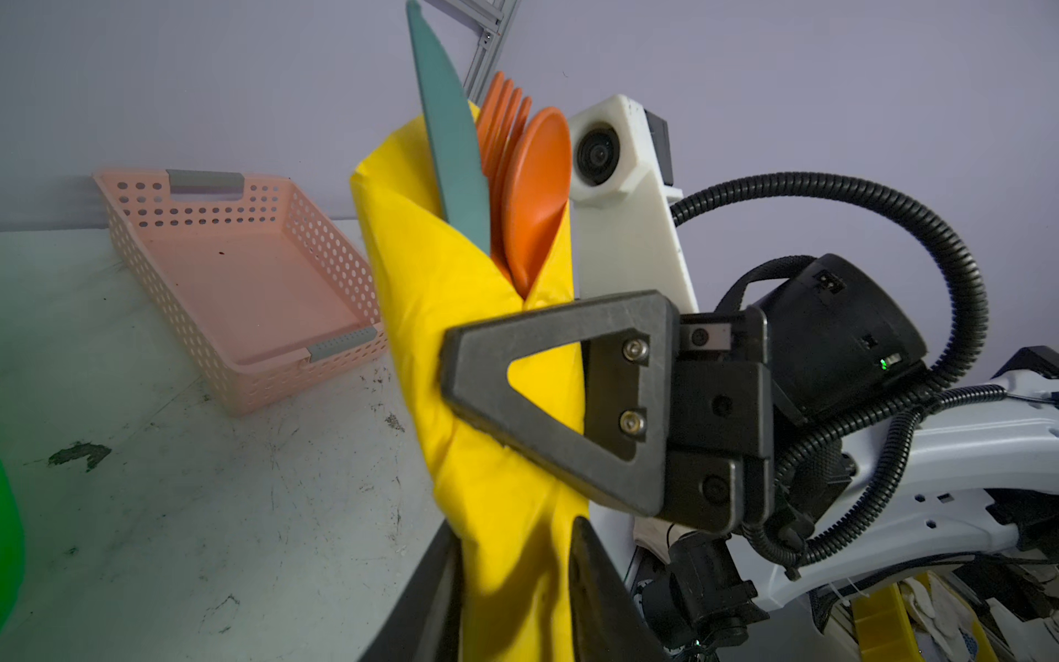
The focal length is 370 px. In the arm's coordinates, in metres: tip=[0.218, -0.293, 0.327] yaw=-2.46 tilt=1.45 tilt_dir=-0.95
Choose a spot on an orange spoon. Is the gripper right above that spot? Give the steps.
Orange spoon: at (542, 159)
Going straight down, the gripper lands at: (516, 541)
Error right in the image ≈ -0.027 m, ignoring height (the point only appears right of the landing spot because of the viewpoint)
Error up in the image ≈ 0.062 m
Image right, in the arm's axes = (cos(yaw), sin(yaw)) = (cos(-2.46), sin(-2.46)) = (-0.777, -0.630)
Image up, in the arm's axes = (-sin(yaw), cos(yaw)) = (0.630, -0.777)
Move = error right × image right + error up × image up = -0.027 × (-0.777, -0.630) + 0.062 × (0.630, -0.777) = (0.060, -0.031) m
Goal = tip + move = (0.218, -0.293) + (0.060, -0.031) = (0.278, -0.324) m
Length of the move = √(0.060² + (-0.031)²) = 0.068 m
Lined up (within 0.02 m)? 0.068 ≥ 0.02, so no
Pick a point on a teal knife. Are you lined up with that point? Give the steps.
Teal knife: at (447, 111)
Going straight down, the gripper lands at: (516, 541)
Error right in the image ≈ -0.054 m
Error up in the image ≈ 0.051 m
Image right, in the arm's axes = (cos(yaw), sin(yaw)) = (cos(-2.46), sin(-2.46)) = (-0.777, -0.630)
Image up, in the arm's axes = (-sin(yaw), cos(yaw)) = (0.630, -0.777)
Move = error right × image right + error up × image up = -0.054 × (-0.777, -0.630) + 0.051 × (0.630, -0.777) = (0.074, -0.006) m
Goal = tip + move = (0.218, -0.293) + (0.074, -0.006) = (0.292, -0.299) m
Length of the move = √(0.074² + (-0.006)²) = 0.074 m
Lined up (within 0.02 m)? 0.074 ≥ 0.02, so no
